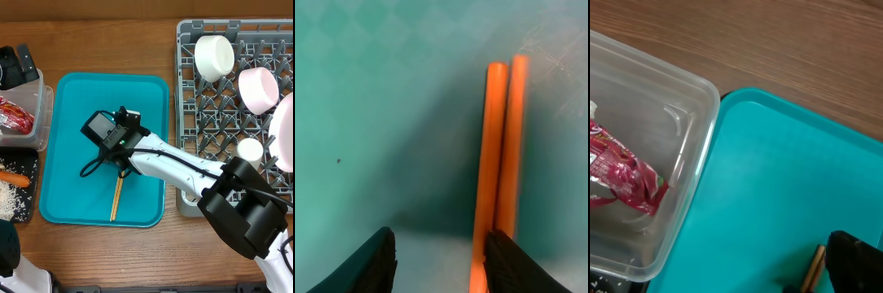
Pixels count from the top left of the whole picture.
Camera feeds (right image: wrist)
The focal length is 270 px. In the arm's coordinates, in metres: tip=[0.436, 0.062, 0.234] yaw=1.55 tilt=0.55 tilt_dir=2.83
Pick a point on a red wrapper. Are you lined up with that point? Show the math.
Red wrapper: pixel (610, 166)
Going straight down, the gripper lands at: (666, 187)
Offset right in the picture ≈ -0.058 m
Offset up in the picture ≈ 0.025 m
Picture right, in the arm's axes = (cos(yaw), sin(yaw)) = (cos(1.55), sin(1.55)) = (0.021, 1.000)
Picture up, in the arm's axes = (-sin(yaw), cos(yaw)) = (-1.000, 0.021)
Move = offset right × picture right + offset up × picture up = -0.058 × (0.021, 1.000) + 0.025 × (-1.000, 0.021) = (-0.026, -0.057) m
New position = tip + move = (0.436, 0.062) + (-0.026, -0.057) = (0.410, 0.005) m
Length of the move = √((-0.026)² + (-0.057)²) = 0.063 m
Lined up (within 0.02 m)? 0.063 ≥ 0.02, so no
